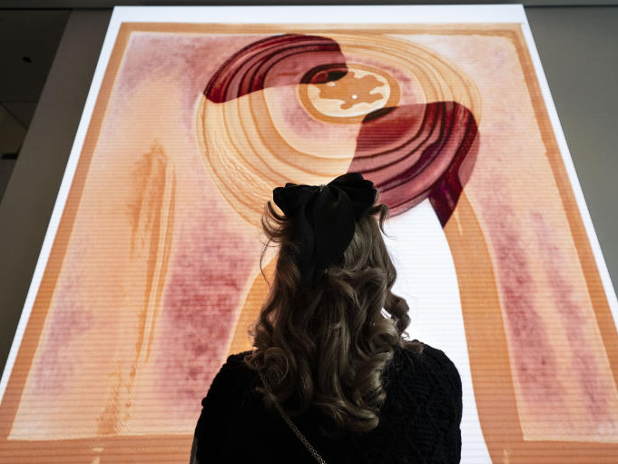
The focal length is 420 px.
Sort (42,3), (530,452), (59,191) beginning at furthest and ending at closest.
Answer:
(42,3), (59,191), (530,452)

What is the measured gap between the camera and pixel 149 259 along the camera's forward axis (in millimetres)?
2115

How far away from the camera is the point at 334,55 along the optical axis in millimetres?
2547

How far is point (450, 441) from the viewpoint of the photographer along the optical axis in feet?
2.30

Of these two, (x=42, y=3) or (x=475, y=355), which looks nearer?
(x=475, y=355)

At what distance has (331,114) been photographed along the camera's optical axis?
7.84 feet

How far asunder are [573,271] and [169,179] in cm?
213

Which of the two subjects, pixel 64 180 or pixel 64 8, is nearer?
pixel 64 180

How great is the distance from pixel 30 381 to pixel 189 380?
0.70 meters

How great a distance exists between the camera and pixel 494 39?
261cm

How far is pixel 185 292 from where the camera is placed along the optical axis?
2.05m

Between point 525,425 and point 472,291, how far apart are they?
589mm

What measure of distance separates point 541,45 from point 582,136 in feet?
2.37

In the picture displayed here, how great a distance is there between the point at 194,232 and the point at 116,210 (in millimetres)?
451

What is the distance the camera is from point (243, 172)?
2.27 meters

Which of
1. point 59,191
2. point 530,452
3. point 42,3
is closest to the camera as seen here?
point 530,452

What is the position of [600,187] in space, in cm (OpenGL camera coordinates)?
(165, 26, -236)

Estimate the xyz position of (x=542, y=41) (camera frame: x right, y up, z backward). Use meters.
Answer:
(1.56, 1.28, -2.74)

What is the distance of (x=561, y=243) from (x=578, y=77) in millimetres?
1223

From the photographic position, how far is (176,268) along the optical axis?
2092 mm

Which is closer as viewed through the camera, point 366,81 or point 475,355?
point 475,355

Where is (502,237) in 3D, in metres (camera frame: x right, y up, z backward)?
(0.99, -0.02, -2.15)

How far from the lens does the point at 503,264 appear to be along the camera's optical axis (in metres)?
2.10
